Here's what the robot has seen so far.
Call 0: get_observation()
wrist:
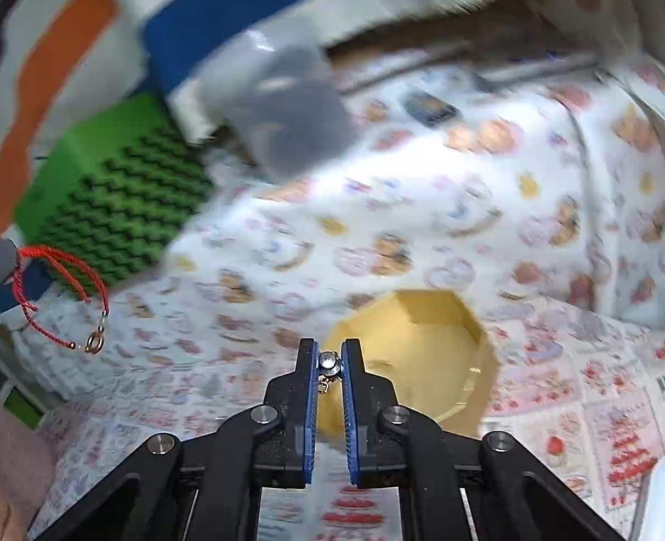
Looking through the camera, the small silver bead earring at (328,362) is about one hundred seventeen millimetres away.
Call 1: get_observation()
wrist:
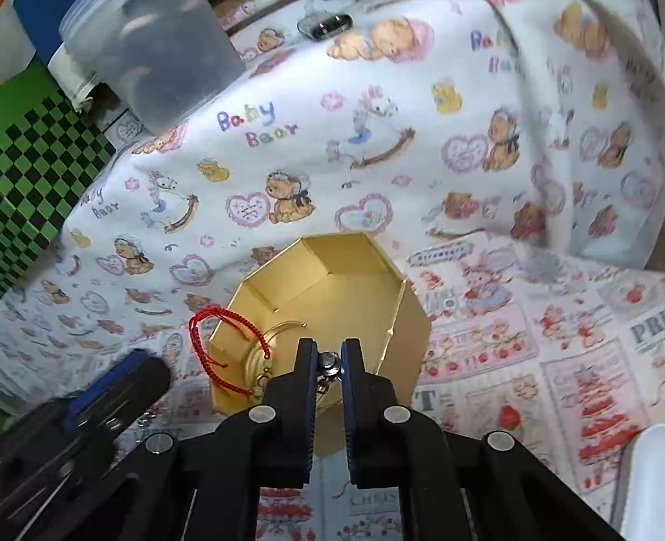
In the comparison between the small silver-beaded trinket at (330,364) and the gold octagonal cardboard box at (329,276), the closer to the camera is the small silver-beaded trinket.
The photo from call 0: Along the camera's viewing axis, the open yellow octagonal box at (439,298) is two hundred thirty-three millimetres out.
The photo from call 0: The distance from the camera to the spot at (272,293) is two hundred seventy-four millimetres.
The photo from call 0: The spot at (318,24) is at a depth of two hundred twenty millimetres.
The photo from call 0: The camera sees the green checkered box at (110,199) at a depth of two hundred nine millimetres.
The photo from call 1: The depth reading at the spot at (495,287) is one hundred eighty-two millimetres.
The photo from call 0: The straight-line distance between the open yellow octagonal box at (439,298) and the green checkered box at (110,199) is two hundred fifty-six millimetres.
